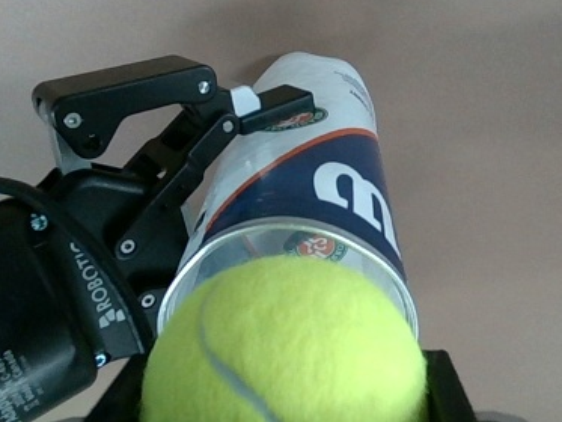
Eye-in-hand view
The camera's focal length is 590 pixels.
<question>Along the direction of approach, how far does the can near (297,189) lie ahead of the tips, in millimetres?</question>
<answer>15 mm.</answer>
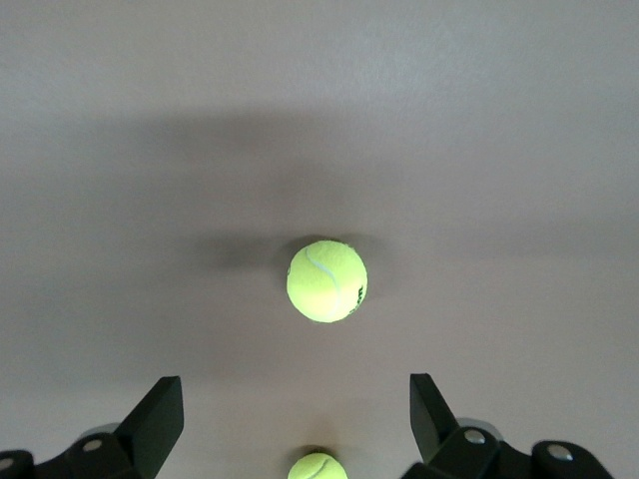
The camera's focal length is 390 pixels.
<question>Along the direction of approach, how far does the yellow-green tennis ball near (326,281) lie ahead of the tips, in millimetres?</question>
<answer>137 mm.</answer>
